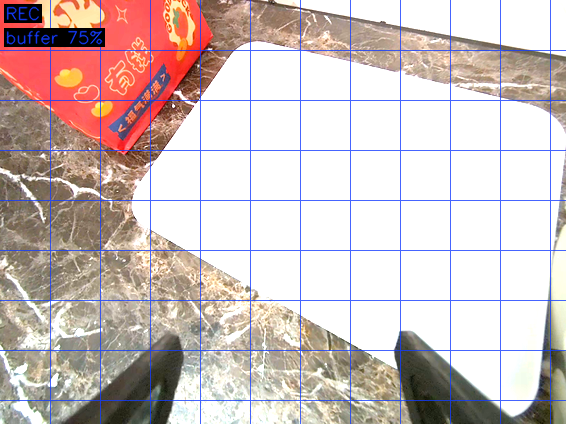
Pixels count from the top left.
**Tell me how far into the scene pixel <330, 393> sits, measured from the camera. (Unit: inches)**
The camera is 7.3 inches from pixel <330, 393>.

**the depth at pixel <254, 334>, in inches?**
Its depth is about 8.3 inches.

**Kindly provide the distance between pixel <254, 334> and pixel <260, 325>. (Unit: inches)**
That's roughly 0.4 inches.

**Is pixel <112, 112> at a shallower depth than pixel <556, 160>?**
nope

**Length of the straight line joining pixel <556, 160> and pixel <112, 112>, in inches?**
I get 17.7 inches.

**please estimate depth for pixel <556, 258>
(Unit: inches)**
Roughly 7.2 inches.

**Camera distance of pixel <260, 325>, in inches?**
Its depth is about 8.3 inches.

